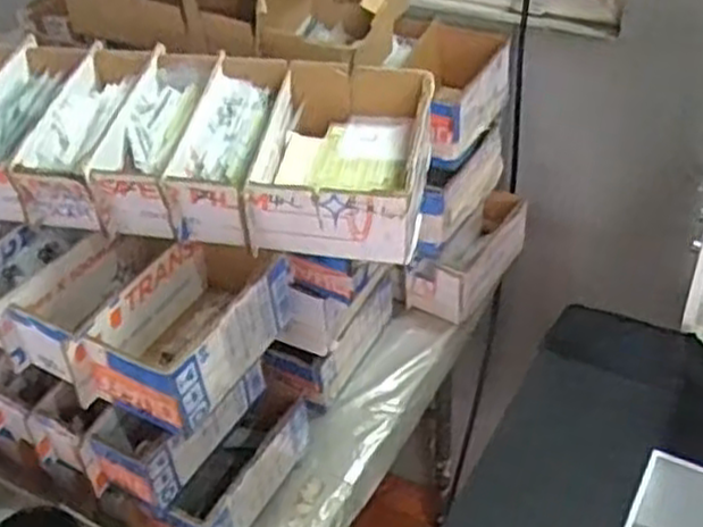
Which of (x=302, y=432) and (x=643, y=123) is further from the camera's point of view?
(x=643, y=123)

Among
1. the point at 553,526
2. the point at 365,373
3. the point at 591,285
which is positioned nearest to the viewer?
the point at 553,526

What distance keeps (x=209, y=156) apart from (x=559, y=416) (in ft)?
1.16

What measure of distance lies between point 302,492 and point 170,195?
313 millimetres

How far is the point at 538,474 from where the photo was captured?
60.0cm

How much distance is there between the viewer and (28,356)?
0.68 m

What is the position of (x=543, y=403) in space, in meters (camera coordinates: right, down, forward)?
(0.150, 0.110, 0.644)

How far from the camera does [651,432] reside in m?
0.64

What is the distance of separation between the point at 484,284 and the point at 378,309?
0.13 m

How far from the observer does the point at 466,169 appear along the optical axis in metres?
0.88

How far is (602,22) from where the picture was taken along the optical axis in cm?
88.8

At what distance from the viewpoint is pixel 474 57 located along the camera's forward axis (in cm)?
96.7

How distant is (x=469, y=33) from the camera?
95.9cm

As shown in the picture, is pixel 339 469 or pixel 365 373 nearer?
pixel 339 469

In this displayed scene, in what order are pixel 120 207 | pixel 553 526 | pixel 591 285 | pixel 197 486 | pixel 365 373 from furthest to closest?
1. pixel 591 285
2. pixel 365 373
3. pixel 197 486
4. pixel 120 207
5. pixel 553 526

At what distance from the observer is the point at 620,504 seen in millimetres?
591

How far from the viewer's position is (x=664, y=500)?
1.950 feet

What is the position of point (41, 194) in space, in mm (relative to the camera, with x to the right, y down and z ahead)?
(-254, -56, 678)

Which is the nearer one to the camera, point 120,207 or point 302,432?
point 120,207

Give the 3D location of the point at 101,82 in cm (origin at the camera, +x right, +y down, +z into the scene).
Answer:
(-23.4, -16.9, 77.5)

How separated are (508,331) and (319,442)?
1.272 feet

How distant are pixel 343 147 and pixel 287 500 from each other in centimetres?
33.1

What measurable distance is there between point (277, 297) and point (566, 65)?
1.548ft
